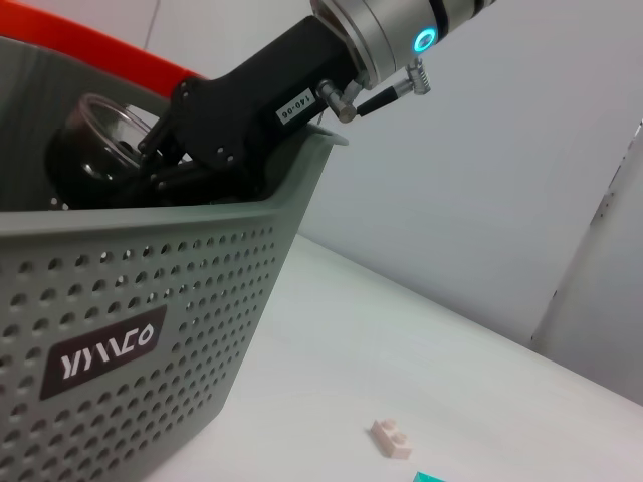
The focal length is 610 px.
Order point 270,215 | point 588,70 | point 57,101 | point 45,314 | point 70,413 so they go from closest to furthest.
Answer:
point 45,314
point 70,413
point 270,215
point 57,101
point 588,70

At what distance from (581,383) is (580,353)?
3.53 inches

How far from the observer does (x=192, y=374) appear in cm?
29.4

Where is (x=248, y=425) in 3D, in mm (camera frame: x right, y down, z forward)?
(-43, 117, 399)

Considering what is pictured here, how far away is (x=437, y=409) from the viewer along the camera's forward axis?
526mm

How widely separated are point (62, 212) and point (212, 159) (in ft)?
0.438

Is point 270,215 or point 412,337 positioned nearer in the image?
point 270,215

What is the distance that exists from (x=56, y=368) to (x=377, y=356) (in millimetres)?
416

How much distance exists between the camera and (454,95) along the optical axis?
2.712 feet

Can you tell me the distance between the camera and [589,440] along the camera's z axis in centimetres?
58.7

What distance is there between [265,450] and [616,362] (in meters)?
0.608

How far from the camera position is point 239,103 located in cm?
30.3

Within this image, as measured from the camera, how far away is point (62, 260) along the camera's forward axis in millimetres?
181

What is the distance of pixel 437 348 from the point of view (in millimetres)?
669

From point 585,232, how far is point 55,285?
0.754 meters

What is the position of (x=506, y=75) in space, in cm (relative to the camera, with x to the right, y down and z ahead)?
(25.0, -22.1, 80.5)

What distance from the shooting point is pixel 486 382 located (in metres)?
0.631

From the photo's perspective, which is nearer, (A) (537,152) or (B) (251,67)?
(B) (251,67)

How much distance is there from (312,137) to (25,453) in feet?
0.594

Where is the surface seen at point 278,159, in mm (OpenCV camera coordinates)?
(-19, -46, 329)

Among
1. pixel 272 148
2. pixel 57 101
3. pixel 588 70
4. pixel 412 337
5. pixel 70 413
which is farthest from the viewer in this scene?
pixel 588 70

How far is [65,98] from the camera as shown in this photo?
0.436 meters

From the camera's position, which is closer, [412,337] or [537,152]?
[412,337]
